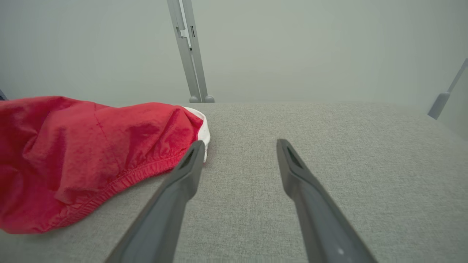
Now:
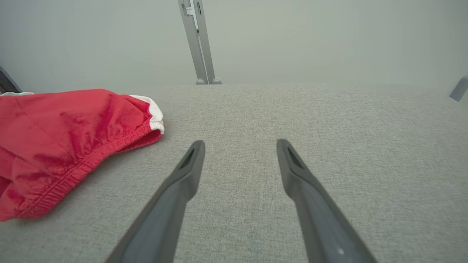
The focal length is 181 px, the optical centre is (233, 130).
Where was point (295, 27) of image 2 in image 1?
[283, 49]
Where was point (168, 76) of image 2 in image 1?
[162, 93]
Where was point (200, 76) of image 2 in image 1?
[193, 94]
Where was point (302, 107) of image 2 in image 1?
[288, 125]
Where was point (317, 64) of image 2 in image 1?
[304, 82]
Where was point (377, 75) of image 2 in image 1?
[361, 92]
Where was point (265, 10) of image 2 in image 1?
[255, 33]
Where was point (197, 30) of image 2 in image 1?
[190, 48]
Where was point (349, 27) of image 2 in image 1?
[332, 48]
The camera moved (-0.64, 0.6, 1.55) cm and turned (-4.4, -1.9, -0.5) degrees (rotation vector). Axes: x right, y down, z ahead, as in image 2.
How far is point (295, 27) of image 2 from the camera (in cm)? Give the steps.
In image 1: (283, 49)
Lens distortion: small
Without the rotation = (283, 49) rotated by (4.4, 1.9, 0.5) degrees = (292, 31)
Disparity in y = 31 - 27 = 4 px, too small to triangulate
Estimated depth ~ 58.3 cm
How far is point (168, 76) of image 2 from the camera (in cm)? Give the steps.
In image 1: (162, 93)
Lens distortion: small
Without the rotation = (162, 93) rotated by (4.4, 1.9, 0.5) degrees = (168, 78)
Disparity in y = 78 - 76 = 2 px, too small to triangulate
Estimated depth ~ 76.3 cm
